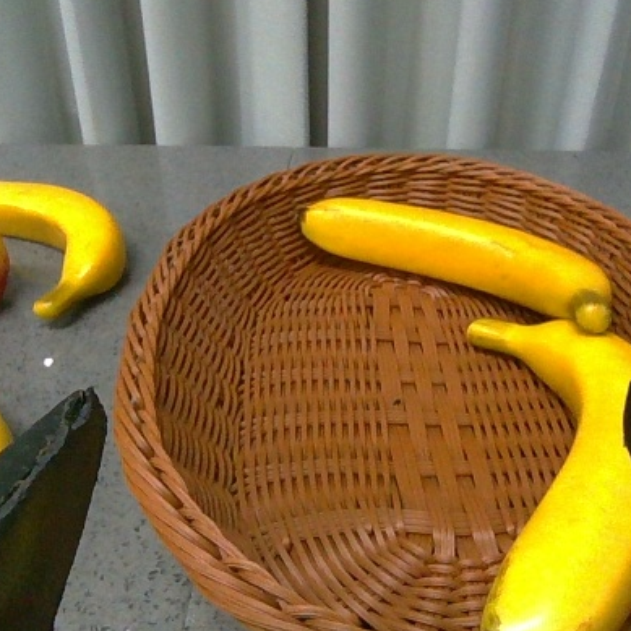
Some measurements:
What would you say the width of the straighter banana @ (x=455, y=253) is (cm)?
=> 4.0 centimetres.
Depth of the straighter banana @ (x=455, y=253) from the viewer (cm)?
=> 37.0 centimetres.
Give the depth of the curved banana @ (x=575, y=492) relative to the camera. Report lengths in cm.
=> 22.5 centimetres.
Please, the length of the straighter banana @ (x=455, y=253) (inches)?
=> 6.9 inches.
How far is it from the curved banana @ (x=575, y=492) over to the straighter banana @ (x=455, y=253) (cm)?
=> 16.8 centimetres.
